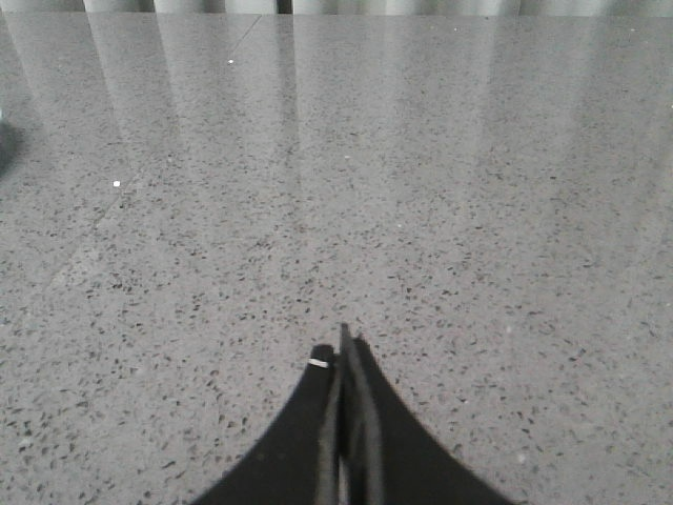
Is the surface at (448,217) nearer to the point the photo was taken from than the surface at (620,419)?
no
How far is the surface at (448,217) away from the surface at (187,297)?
0.131 meters
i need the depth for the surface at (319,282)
0.218 meters
